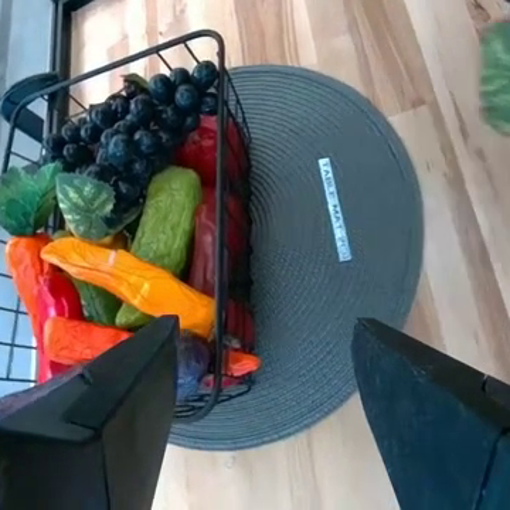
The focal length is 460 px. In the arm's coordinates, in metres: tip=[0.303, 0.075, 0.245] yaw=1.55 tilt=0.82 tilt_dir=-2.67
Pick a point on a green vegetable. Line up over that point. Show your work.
Green vegetable: pixel (23, 193)
Spot straight below the gripper: (412, 397)
Error right in the picture: about -0.256 m
Error up in the picture: about 0.155 m
Picture right, in the arm's axes = (cos(yaw), sin(yaw)) = (cos(1.55), sin(1.55)) = (0.021, 1.000)
Picture up, in the arm's axes = (-sin(yaw), cos(yaw)) = (-1.000, 0.021)
Move = error right * picture right + error up * picture up = -0.256 * (0.021, 1.000) + 0.155 * (-1.000, 0.021) = (-0.160, -0.253) m
Target = tip + move = (0.303, 0.075) + (-0.160, -0.253) = (0.143, -0.178) m
Length of the move = sqrt((-0.160)^2 + (-0.253)^2) = 0.299 m
Lined up to begin with (within 0.02 m)? 0.299 >= 0.02, so no
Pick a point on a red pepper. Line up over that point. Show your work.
Red pepper: pixel (57, 295)
Spot straight below the gripper: (412, 397)
Error right in the picture: about -0.202 m
Error up in the picture: about 0.064 m
Picture right, in the arm's axes = (cos(yaw), sin(yaw)) = (cos(1.55), sin(1.55)) = (0.021, 1.000)
Picture up, in the arm's axes = (-sin(yaw), cos(yaw)) = (-1.000, 0.021)
Move = error right * picture right + error up * picture up = -0.202 * (0.021, 1.000) + 0.064 * (-1.000, 0.021) = (-0.068, -0.201) m
Target = tip + move = (0.303, 0.075) + (-0.068, -0.201) = (0.235, -0.126) m
Length of the move = sqrt((-0.068)^2 + (-0.201)^2) = 0.212 m
Lined up to begin with (within 0.02 m)? 0.212 >= 0.02, so no
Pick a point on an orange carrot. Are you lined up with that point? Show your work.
Orange carrot: pixel (80, 340)
Spot straight below the gripper: (412, 397)
Error right in the picture: about -0.182 m
Error up in the picture: about 0.032 m
Picture right, in the arm's axes = (cos(yaw), sin(yaw)) = (cos(1.55), sin(1.55)) = (0.021, 1.000)
Picture up, in the arm's axes = (-sin(yaw), cos(yaw)) = (-1.000, 0.021)
Move = error right * picture right + error up * picture up = -0.182 * (0.021, 1.000) + 0.032 * (-1.000, 0.021) = (-0.036, -0.181) m
Target = tip + move = (0.303, 0.075) + (-0.036, -0.181) = (0.267, -0.106) m
Length of the move = sqrt((-0.036)^2 + (-0.181)^2) = 0.185 m
Lined up (within 0.02 m)? 0.185 >= 0.02, so no
